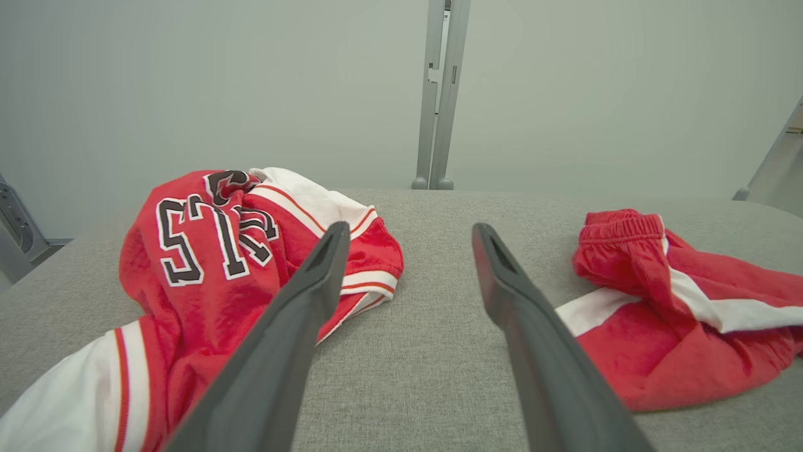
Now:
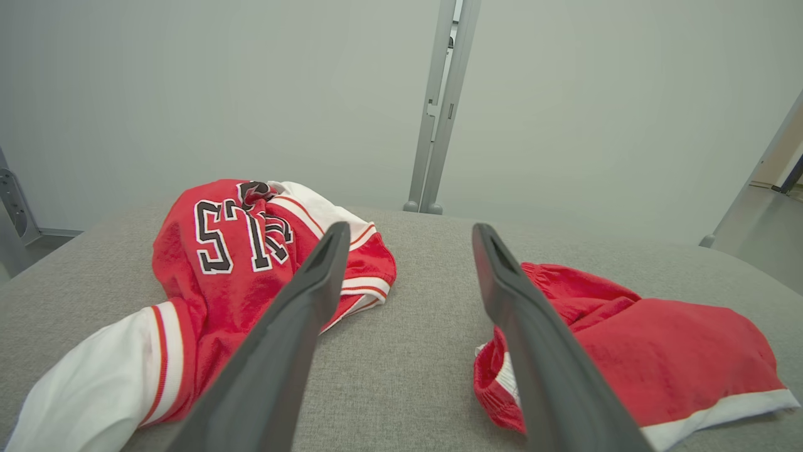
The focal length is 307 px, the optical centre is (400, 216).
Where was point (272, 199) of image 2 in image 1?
[253, 190]
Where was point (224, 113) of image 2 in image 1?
[211, 101]
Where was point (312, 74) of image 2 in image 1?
[299, 48]
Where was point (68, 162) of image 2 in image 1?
[61, 169]
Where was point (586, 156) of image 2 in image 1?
[607, 111]
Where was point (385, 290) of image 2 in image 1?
[392, 284]
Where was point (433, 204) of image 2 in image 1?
[443, 179]
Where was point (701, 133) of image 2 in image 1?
[734, 75]
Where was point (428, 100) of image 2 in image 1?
[428, 65]
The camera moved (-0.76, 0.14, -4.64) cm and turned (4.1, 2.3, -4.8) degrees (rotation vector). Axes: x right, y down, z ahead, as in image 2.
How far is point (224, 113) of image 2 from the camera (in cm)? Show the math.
Same point in image 1: (211, 101)
Lens distortion: small
Corrected for the turn = (211, 101) rotated by (-4.1, -2.3, 4.8) degrees = (208, 107)
Shift in x = 208 − 224 = -16 px
Pixels from centre = 208 − 400 = -192 px
Depth = (focal length × move right − pixels from centre × move ahead) / shift = (307 × (-0.76) − (-192) × (-4.64)) / (-16) = (-233.32 − 890.88) / (-16) = -1124.2 / (-16) = 70.3 cm
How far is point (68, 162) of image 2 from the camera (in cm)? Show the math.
Same point in image 1: (61, 169)
Lens distortion: too large to triangulate
Estimated depth ≈ 70.3 cm
